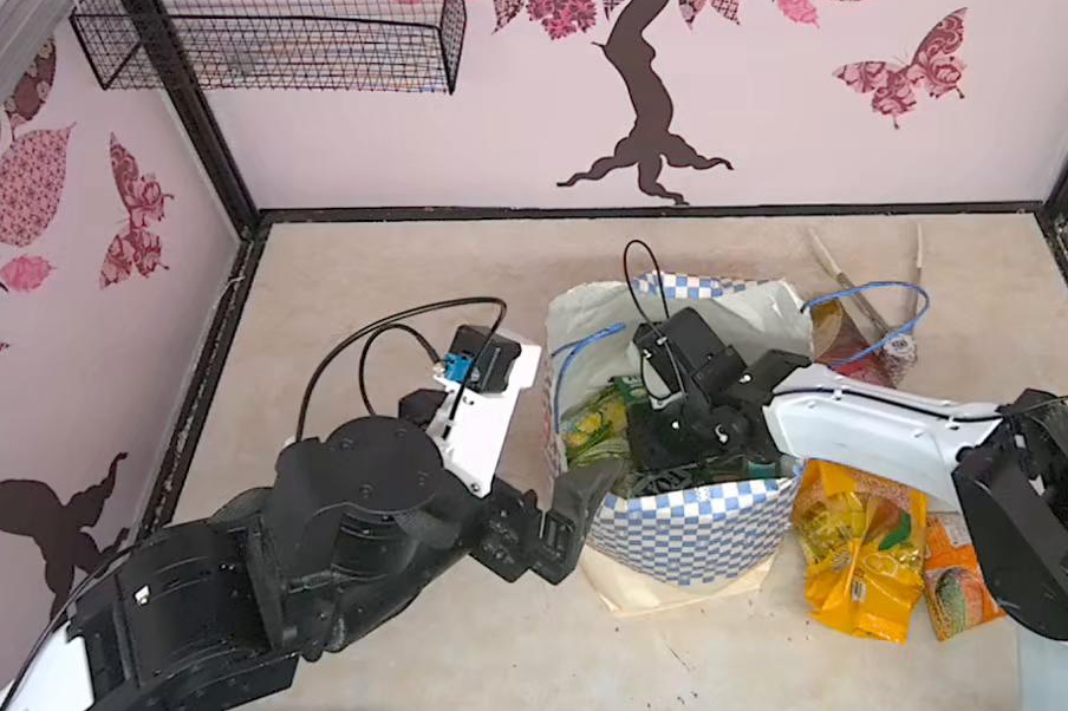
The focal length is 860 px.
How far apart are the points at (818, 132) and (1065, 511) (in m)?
0.761
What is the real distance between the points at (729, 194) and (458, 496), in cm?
85.6
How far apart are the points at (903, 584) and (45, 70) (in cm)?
99.0
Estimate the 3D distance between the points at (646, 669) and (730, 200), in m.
0.660
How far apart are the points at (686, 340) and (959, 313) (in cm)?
53.1
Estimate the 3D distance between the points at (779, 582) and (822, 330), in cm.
30.7
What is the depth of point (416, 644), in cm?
86.9
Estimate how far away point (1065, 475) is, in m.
0.553
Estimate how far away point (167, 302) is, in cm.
107.3
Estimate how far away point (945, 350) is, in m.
1.082
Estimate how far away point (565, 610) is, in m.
0.882
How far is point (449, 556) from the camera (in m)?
0.476
